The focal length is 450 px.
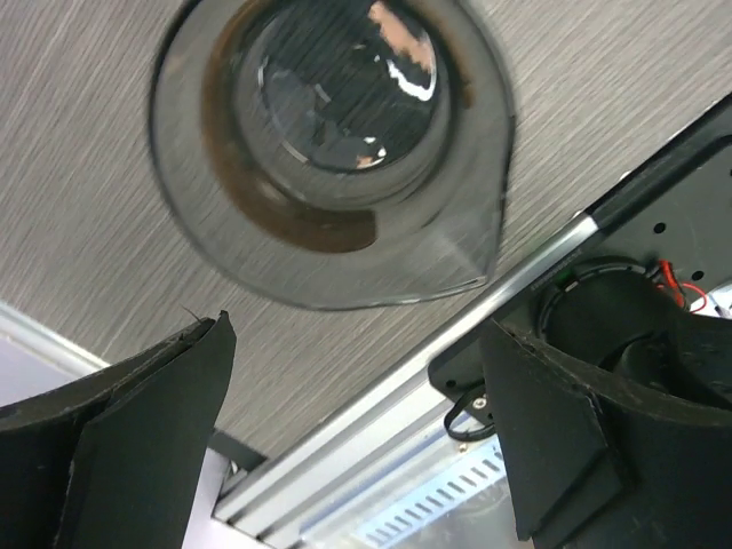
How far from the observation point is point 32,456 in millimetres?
60

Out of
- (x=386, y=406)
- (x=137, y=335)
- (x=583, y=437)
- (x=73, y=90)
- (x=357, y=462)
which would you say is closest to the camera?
(x=583, y=437)

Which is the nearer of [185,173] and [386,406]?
[185,173]

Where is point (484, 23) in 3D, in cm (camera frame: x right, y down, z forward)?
(4.9, -10.7, 18.7)

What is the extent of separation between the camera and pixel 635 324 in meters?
0.18

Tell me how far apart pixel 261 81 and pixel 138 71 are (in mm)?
54

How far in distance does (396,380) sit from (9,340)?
24.0 centimetres

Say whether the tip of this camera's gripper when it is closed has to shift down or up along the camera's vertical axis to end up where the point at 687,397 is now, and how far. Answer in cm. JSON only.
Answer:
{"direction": "down", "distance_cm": 1.8}

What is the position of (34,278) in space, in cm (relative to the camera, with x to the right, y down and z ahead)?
(-18.5, 0.1, 24.7)

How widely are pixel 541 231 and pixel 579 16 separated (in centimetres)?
9.8

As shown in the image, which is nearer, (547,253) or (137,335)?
(547,253)

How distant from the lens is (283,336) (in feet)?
0.87

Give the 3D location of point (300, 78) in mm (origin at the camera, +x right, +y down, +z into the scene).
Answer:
(-30, -88, 198)

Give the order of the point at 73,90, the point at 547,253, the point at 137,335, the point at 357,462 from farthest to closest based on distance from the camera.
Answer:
1. the point at 357,462
2. the point at 137,335
3. the point at 547,253
4. the point at 73,90

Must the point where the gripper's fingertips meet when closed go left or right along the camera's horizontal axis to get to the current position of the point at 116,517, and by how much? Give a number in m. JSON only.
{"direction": "left", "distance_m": 0.043}

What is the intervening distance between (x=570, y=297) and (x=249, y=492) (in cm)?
26.5

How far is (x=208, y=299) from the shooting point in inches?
9.96

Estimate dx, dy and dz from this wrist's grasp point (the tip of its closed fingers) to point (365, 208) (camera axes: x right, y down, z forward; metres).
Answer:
(0.002, -0.053, 0.078)

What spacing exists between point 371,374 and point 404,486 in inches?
4.28

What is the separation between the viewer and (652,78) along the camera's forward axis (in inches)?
7.80

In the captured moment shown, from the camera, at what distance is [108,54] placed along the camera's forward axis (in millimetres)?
192

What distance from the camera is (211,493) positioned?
0.35 m

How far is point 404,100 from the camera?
202mm

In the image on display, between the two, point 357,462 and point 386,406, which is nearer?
point 386,406

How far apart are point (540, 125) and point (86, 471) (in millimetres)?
212

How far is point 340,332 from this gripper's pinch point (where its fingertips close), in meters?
0.12

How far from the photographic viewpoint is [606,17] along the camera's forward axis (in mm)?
187
